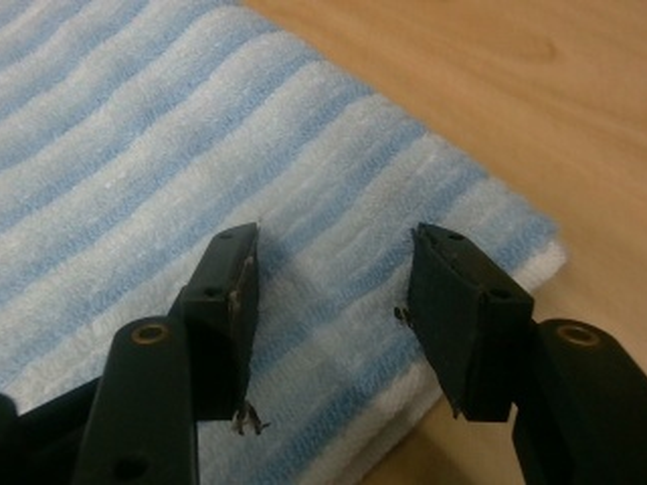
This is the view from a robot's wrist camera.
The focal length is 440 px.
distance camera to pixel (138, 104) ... 14.4 cm
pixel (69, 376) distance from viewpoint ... 9.3 cm
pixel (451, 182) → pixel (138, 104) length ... 10.5 cm
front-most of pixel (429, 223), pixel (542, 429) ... pixel (542, 429)
